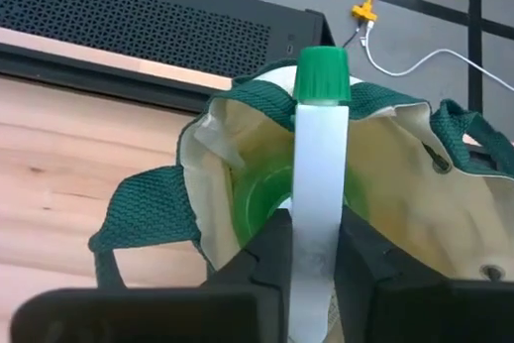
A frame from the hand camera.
So how far away from us is the green cap in this picture? (Unit: centimeters) Round it.
~9 cm

